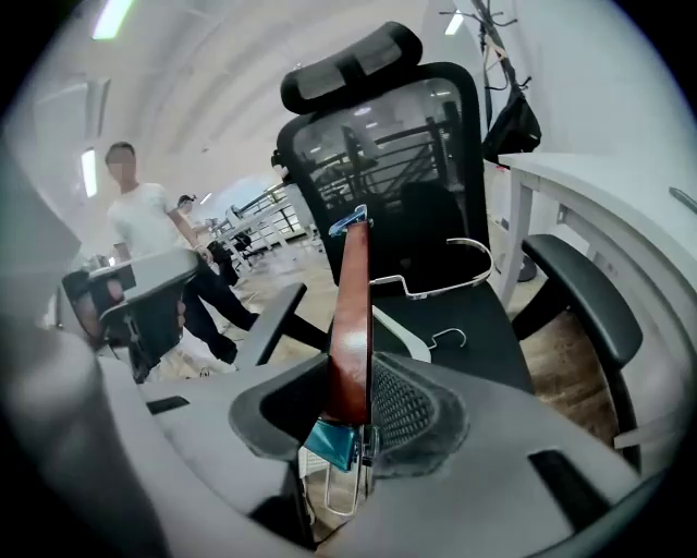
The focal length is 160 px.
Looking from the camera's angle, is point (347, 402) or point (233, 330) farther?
point (233, 330)

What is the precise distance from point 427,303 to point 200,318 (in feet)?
4.281

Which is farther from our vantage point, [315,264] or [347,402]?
[315,264]

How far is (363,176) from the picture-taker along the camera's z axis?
1.227 feet

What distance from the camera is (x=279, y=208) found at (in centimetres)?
207.0

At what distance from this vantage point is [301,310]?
134.7 centimetres

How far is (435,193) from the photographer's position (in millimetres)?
339

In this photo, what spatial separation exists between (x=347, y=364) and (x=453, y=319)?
1.230ft

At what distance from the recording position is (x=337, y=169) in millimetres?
385

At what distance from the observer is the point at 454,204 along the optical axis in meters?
0.333

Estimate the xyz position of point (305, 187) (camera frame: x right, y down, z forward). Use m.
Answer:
(-0.128, -0.244, 0.430)

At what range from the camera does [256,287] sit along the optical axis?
2.077 metres

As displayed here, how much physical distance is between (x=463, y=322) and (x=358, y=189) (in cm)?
42.0

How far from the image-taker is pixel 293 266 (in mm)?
2102

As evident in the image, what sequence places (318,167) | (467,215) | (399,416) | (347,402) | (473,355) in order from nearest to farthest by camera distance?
(399,416) → (347,402) → (473,355) → (467,215) → (318,167)

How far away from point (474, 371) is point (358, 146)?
1.843 ft

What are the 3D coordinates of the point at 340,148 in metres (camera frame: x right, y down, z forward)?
(-0.026, -0.316, 0.358)

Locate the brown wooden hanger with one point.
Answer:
[352, 294]
